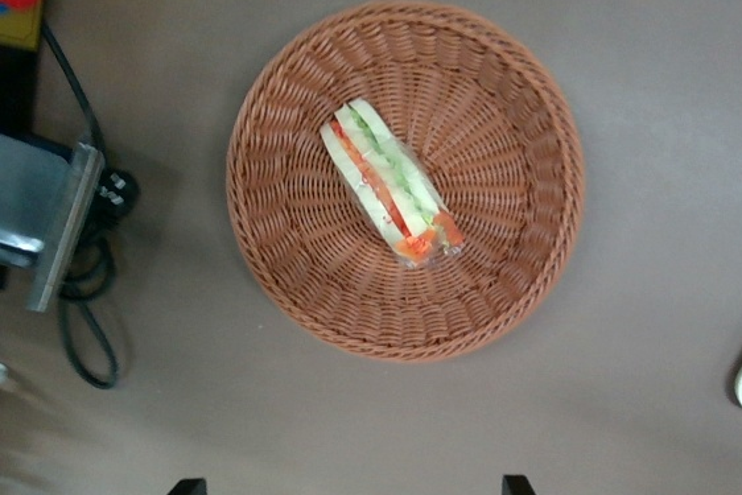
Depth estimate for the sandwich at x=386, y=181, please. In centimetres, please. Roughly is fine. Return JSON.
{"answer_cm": 38}
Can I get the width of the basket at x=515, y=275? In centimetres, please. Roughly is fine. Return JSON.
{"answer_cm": 29}
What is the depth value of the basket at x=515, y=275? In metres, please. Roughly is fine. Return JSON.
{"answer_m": 0.46}
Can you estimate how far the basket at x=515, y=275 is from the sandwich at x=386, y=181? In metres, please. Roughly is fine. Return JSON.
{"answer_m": 0.15}
